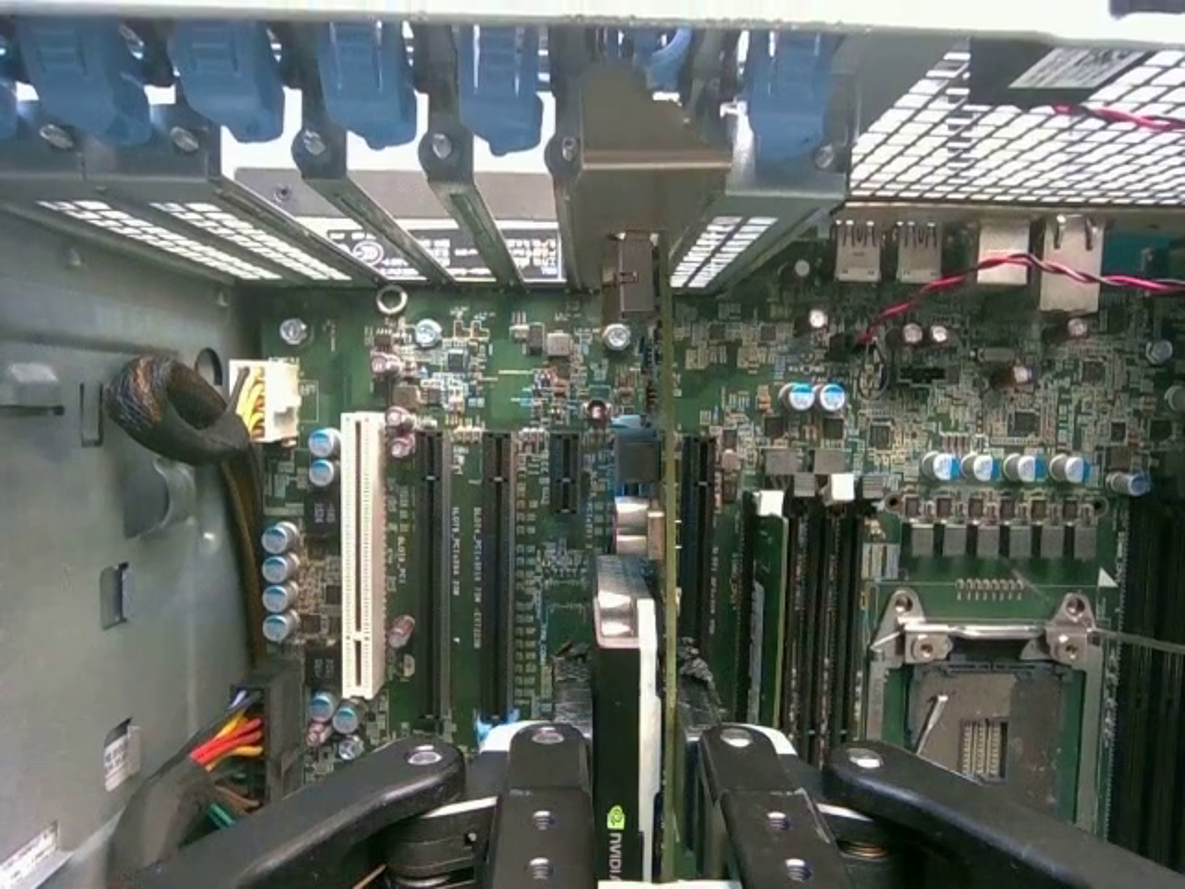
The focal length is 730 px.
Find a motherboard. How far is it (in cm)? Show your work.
Location: (911, 486)
Edges: (266, 490), (1126, 546)
Size in the image = √((1126 − 266)² + (546 − 490)²) = 862 px
Real size ≈ 27.4 cm
Depth = focal length × real size ÷ size in the image = 730 × 27.4 ÷ 862 = 23.2 cm
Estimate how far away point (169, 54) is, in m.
0.108
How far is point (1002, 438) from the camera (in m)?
0.229
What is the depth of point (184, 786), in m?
0.177
